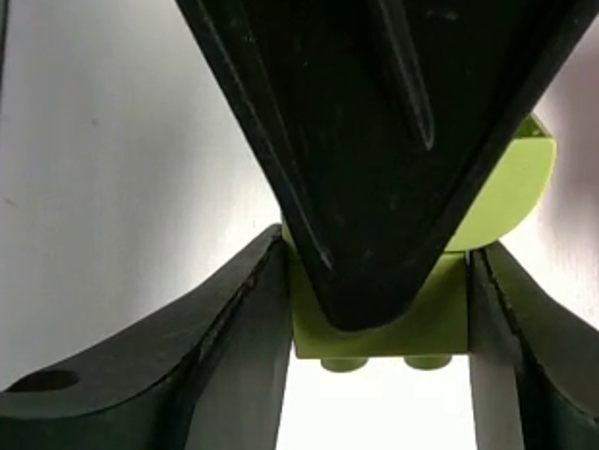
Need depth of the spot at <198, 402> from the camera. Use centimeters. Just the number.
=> 8.4
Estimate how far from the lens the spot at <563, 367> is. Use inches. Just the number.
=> 3.1
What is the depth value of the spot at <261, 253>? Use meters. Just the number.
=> 0.129
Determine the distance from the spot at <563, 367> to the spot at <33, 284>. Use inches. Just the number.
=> 11.1
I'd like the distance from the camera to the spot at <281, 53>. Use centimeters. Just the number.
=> 10.6
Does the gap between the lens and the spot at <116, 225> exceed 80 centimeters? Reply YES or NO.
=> NO.
